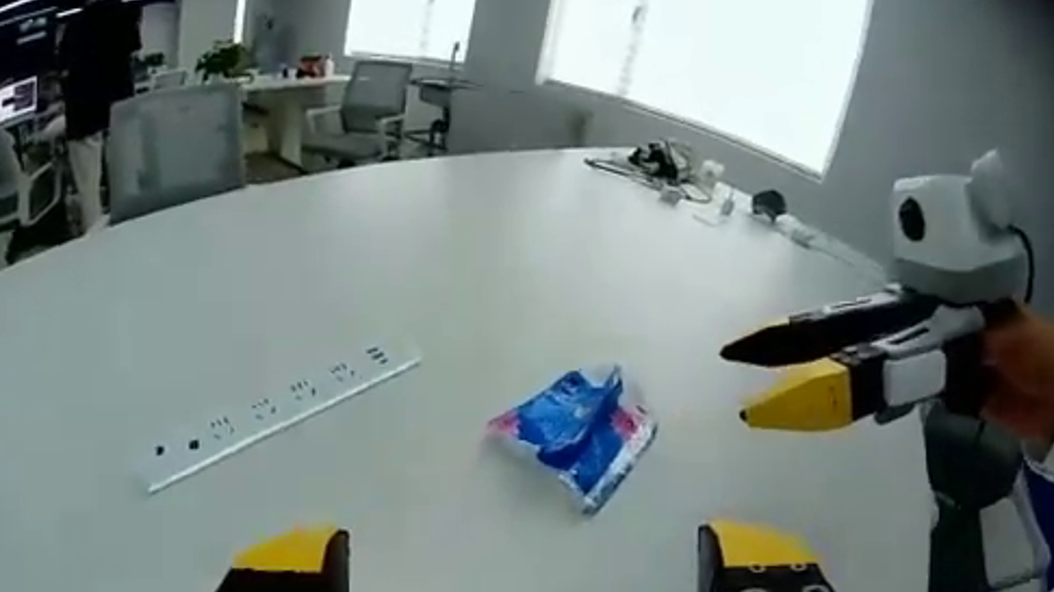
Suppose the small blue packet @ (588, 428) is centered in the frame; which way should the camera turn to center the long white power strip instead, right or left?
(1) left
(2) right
(1) left

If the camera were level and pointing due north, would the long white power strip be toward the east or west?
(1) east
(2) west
(2) west

